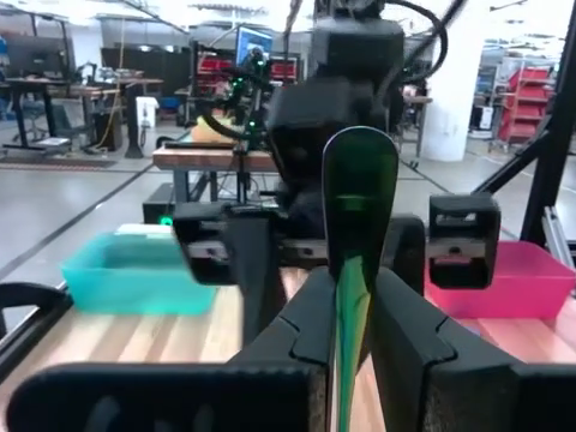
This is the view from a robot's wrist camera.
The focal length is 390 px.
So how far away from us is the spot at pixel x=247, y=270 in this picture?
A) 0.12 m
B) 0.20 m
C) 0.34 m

B

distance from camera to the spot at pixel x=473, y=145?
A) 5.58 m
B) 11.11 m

A

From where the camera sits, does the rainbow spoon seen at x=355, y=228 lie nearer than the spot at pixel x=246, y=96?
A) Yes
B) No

A

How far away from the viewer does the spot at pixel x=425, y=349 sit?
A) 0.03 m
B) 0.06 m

B

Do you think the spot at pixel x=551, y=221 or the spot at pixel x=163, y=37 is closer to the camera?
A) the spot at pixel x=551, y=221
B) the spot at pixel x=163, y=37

A

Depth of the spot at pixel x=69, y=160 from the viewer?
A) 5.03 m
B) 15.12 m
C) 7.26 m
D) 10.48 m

A

